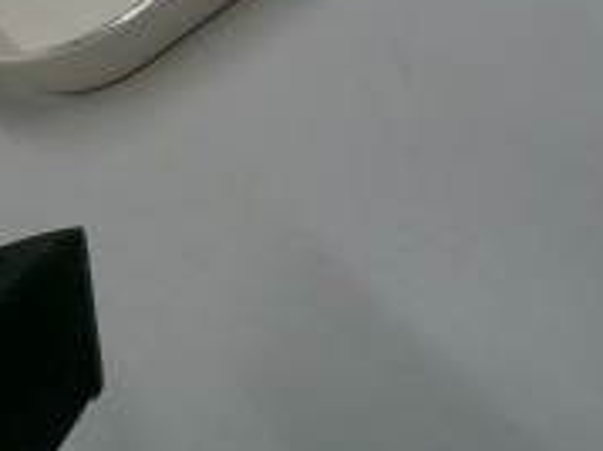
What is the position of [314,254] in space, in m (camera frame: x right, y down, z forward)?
(0.003, 0.005, 0.136)

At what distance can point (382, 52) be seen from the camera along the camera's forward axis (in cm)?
16.1

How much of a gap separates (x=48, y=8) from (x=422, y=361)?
0.140 meters

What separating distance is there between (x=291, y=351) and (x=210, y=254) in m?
0.027

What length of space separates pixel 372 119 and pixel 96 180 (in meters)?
0.060

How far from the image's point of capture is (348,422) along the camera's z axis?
0.117 meters

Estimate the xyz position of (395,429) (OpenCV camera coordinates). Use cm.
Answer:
(1.5, 3.2, 11.4)

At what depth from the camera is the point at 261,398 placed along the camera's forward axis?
0.123m

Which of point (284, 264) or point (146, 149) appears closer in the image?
point (284, 264)

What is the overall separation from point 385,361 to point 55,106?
0.342ft

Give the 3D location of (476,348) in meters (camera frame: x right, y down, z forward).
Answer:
(0.029, 0.020, 0.118)

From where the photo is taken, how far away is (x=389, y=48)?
162 millimetres

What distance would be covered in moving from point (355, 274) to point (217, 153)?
0.145 feet

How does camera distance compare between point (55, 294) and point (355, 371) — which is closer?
point (55, 294)

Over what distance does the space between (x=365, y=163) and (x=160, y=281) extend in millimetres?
45

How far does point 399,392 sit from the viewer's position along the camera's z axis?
0.117 metres

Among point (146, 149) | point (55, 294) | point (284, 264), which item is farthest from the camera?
point (146, 149)

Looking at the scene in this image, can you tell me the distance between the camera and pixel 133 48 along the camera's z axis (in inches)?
6.63

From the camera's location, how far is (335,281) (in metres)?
0.132

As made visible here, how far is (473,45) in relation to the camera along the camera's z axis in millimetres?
156

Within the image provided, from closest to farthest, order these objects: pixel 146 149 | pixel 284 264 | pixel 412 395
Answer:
1. pixel 412 395
2. pixel 284 264
3. pixel 146 149

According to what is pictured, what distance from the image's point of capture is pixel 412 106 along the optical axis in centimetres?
15.0
